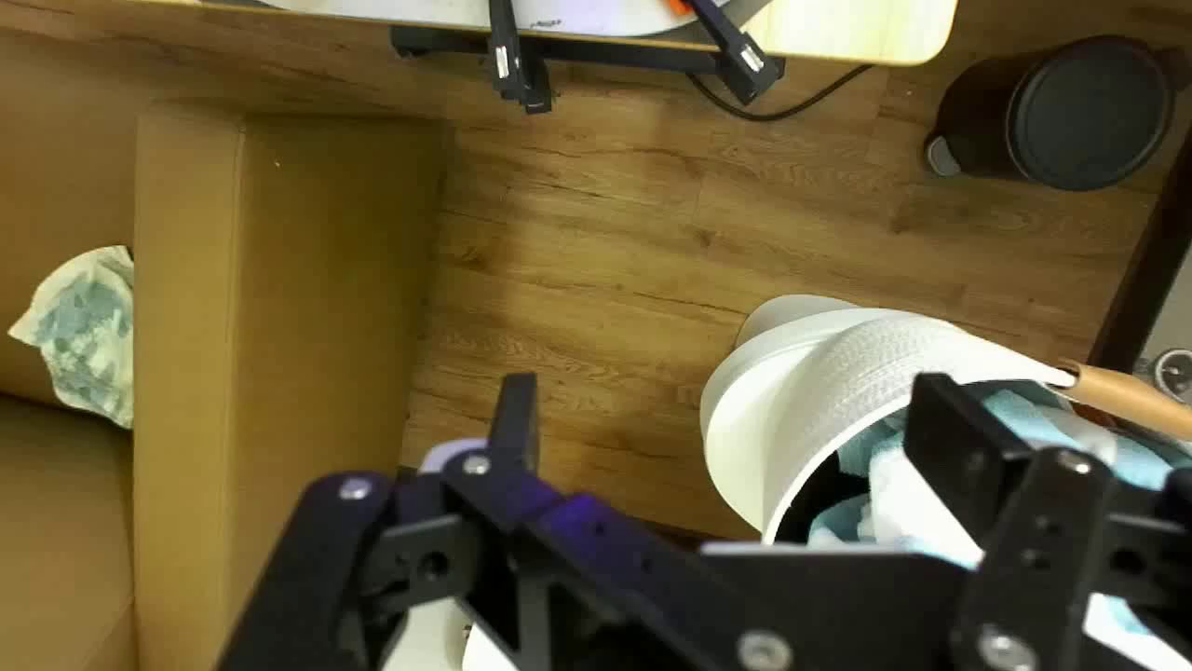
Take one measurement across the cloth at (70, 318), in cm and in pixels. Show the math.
Real span ≈ 20.2 cm
Edge pixels: (70, 259), (70, 405)
Span in the image = 405 − 259 = 146 px
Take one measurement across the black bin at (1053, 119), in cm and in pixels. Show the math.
Real span ≈ 17.8 cm
Edge pixels: (1046, 183), (1063, 46)
Span in the image = √((1063 − 1046)² + (183 − 46)²) = 138 px
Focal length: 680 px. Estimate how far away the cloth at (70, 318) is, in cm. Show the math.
Distance = focal length × real span ÷ span in the image = 680 × 20.2 ÷ 146 = 94.1 cm
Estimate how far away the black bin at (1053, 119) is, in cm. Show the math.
Distance = focal length × real span ÷ span in the image = 680 × 17.8 ÷ 138 = 87.7 cm
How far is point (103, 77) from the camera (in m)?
0.899
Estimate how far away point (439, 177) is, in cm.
127.0
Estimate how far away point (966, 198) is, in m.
1.267
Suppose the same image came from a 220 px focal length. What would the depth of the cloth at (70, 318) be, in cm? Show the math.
Distance = focal length × real span ÷ span in the image = 220 × 20.2 ÷ 146 = 30.4 cm
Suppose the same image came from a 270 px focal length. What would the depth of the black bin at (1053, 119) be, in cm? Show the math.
Distance = focal length × real span ÷ span in the image = 270 × 17.8 ÷ 138 = 34.8 cm
